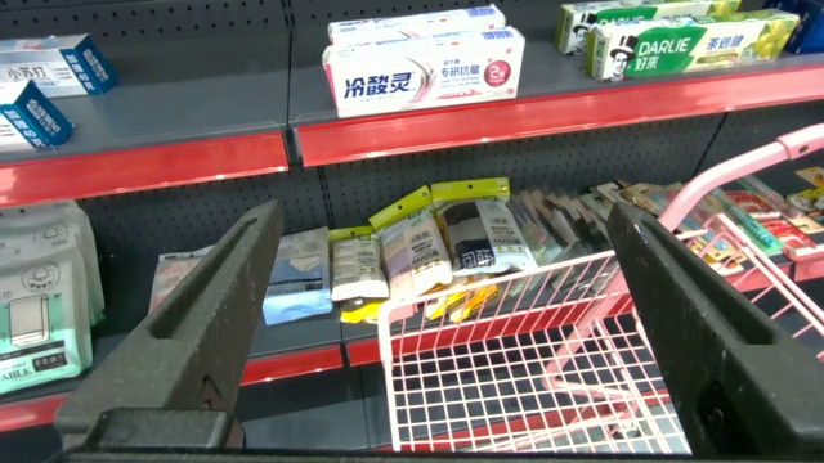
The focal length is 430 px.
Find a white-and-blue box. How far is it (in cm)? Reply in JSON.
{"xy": [35, 127], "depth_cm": 38.2}
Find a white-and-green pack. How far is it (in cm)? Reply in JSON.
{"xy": [657, 46], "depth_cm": 46.4}
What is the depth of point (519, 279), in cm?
74.5
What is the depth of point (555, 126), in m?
0.469
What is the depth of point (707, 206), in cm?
103.0
